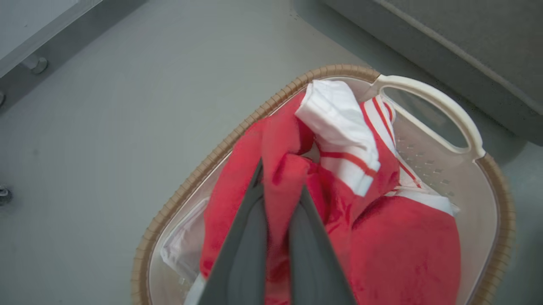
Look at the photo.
Distance from camera to the point at [494, 61]: does it exceed 47 centimetres? (Y/N)
=> N
Please verify whether the lens is less than 20 centimetres from the point at [70, 199]. (Y/N)
=> N
Say the depth of the point at [133, 148].
=> 35.0 centimetres
what is distance of the point at [51, 190] to the camera
=> 33.3 centimetres
